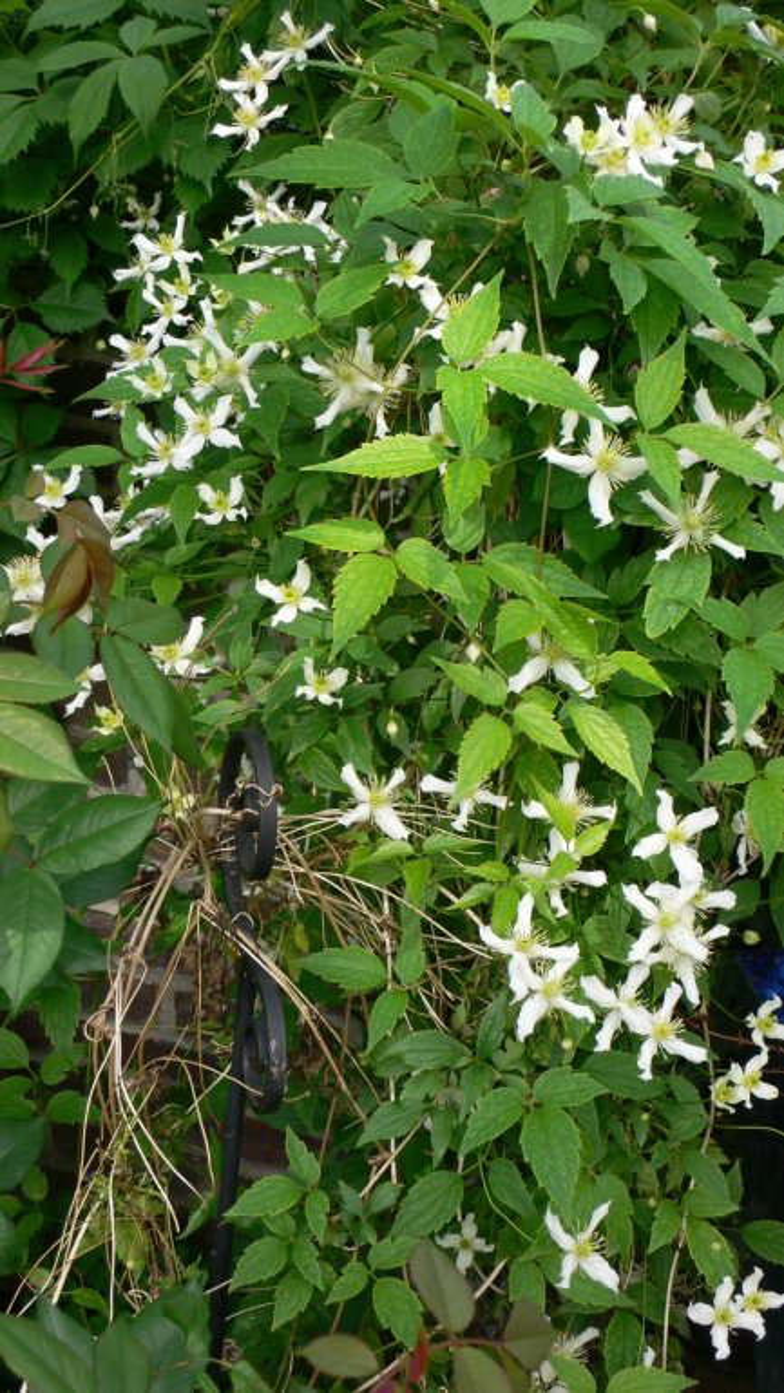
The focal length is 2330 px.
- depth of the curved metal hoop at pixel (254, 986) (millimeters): 1356
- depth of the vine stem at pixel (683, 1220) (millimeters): 1467
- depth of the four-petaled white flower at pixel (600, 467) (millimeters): 1395
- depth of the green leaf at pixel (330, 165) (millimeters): 1379
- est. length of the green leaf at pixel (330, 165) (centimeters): 9.0
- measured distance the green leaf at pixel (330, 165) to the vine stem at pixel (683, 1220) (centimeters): 68.8
